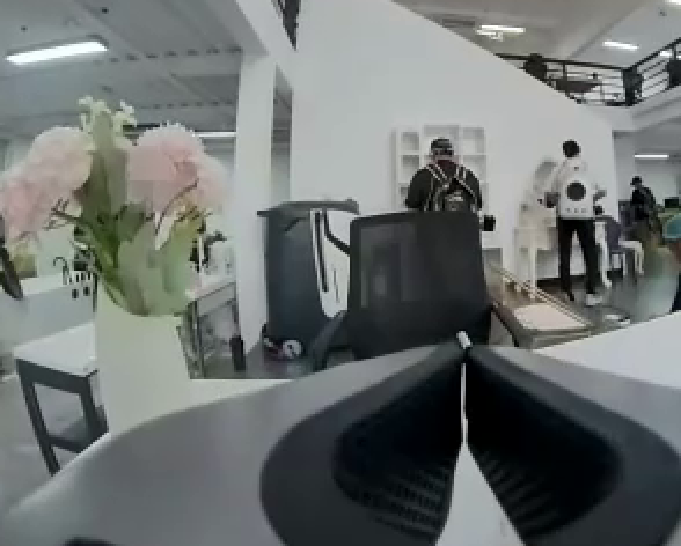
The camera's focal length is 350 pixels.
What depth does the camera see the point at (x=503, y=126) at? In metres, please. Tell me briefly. Approximately 3.66 meters.
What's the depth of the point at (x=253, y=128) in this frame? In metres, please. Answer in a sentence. I'd estimate 3.11 meters.
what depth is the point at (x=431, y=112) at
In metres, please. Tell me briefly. Around 3.71 meters.
